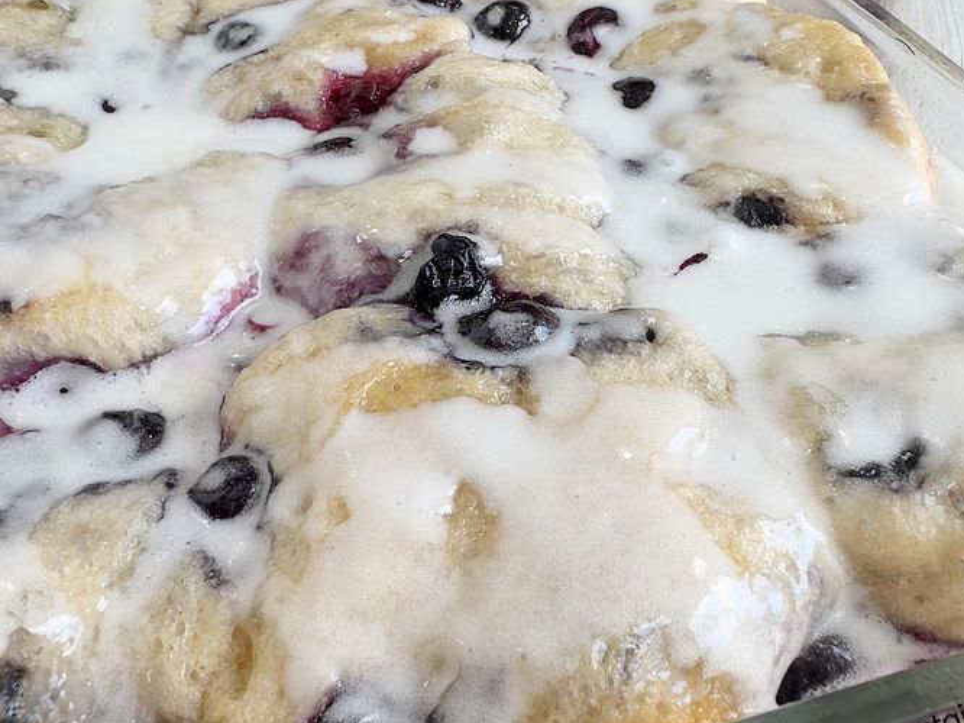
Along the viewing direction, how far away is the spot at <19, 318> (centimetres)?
The depth is 21.3 centimetres.
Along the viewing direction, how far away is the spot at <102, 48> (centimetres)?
The depth is 26.2 centimetres.
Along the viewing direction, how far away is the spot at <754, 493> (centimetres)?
The depth is 19.7 centimetres.
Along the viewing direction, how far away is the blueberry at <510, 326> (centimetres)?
The depth is 20.8 centimetres.
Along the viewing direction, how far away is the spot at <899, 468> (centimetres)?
The depth is 20.0 centimetres.
